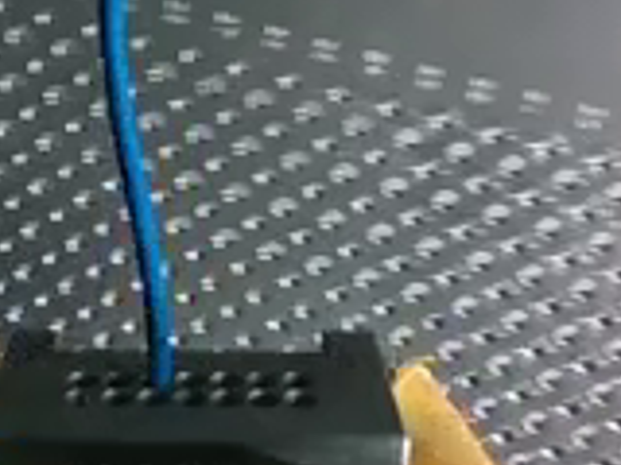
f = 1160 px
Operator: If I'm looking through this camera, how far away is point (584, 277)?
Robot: around 47 cm
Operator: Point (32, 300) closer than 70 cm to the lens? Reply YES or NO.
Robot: YES
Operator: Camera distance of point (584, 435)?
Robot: around 49 cm
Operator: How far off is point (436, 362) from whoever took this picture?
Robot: around 49 cm
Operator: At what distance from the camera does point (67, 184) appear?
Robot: around 48 cm
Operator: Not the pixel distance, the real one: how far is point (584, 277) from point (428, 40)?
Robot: around 11 cm
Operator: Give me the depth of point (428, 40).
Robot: around 45 cm
